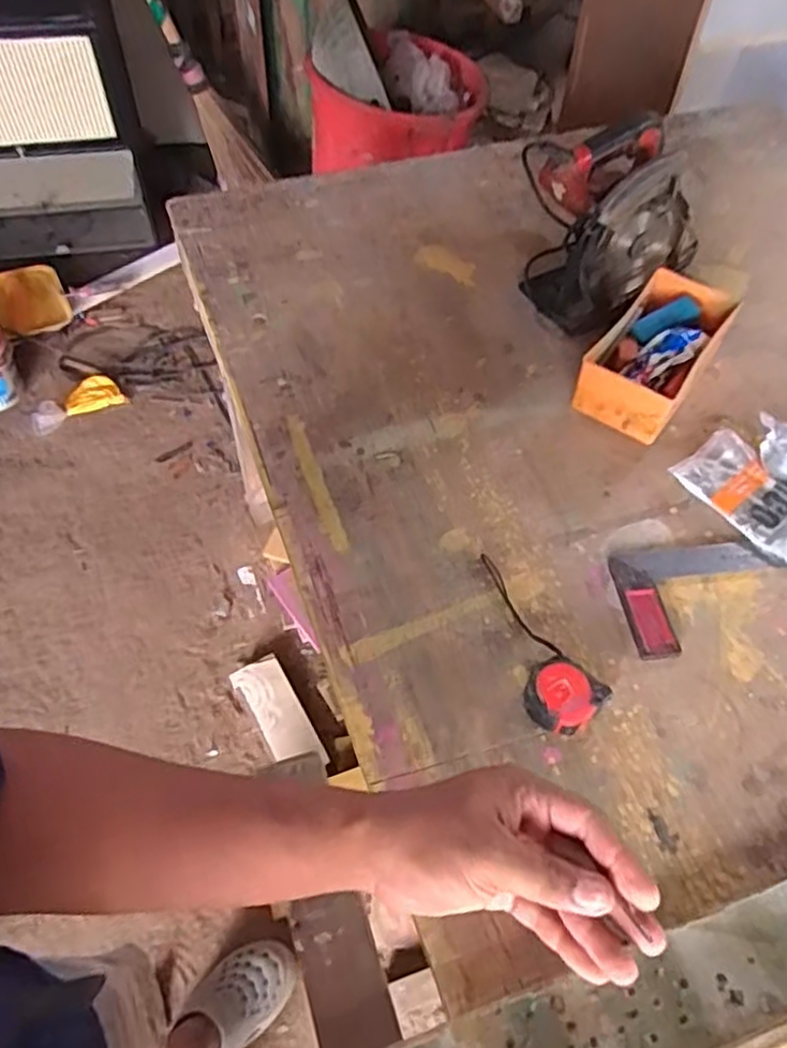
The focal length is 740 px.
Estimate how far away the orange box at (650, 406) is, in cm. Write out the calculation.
Opposite edges: (697, 282), (603, 425)
Real span ≈ 22.7 cm
Span in the image = sqrt((697 - 603)^2 + (425 - 282)^2) = 171 px
Distance from the camera = focal length * real span / span in the image = 740 * 22.7 / 171 = 98.2 cm
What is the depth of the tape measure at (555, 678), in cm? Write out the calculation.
Opposite edges: (480, 555), (610, 696)
Real span ≈ 19.2 cm
Span in the image = sqrt((610 - 480)^2 + (696 - 555)^2) = 192 px
Distance from the camera = focal length * real span / span in the image = 740 * 19.2 / 192 = 74.0 cm
